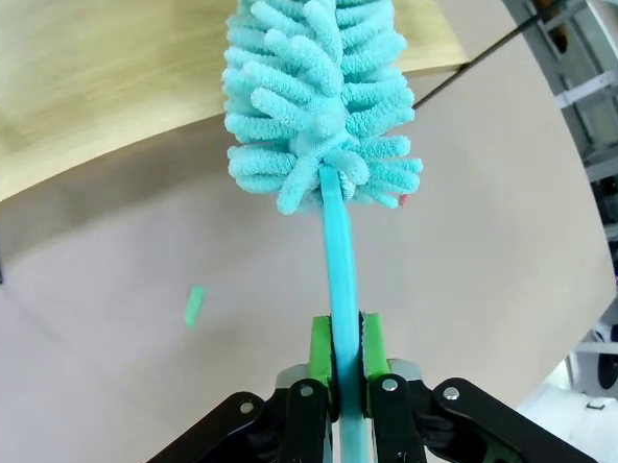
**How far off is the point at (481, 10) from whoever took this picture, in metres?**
0.487 metres

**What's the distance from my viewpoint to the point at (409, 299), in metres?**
0.378 metres

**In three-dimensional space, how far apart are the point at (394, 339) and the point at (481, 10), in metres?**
0.512 metres

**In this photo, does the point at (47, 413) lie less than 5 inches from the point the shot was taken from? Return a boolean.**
false

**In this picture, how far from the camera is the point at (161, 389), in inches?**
11.5 inches

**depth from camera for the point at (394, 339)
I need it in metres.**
0.367 metres

